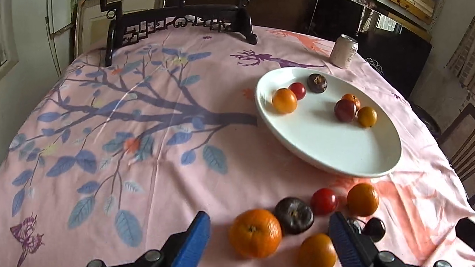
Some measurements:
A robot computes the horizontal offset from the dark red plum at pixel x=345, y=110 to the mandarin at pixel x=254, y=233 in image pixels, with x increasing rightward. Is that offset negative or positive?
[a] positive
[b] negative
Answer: b
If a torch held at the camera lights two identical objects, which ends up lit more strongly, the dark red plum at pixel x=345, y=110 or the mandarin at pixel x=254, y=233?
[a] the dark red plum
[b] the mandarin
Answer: b
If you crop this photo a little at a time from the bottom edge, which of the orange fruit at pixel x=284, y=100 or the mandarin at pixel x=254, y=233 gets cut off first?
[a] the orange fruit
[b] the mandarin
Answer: b
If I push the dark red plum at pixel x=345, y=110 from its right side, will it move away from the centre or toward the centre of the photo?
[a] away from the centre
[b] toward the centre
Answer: b
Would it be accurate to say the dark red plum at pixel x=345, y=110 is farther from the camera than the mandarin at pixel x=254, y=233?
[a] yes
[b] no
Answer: a
